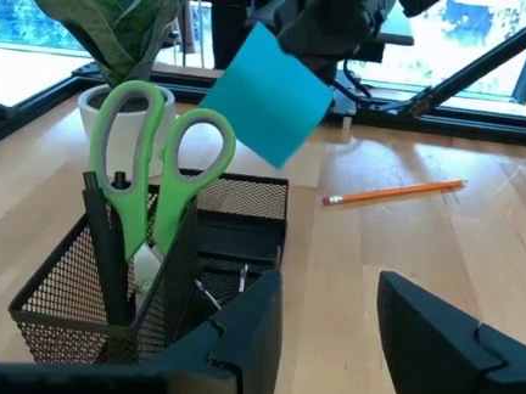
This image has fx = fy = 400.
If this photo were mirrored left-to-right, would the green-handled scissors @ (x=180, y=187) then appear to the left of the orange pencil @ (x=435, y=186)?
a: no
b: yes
a

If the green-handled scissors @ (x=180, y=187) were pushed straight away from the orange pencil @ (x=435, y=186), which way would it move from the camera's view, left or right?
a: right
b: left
b

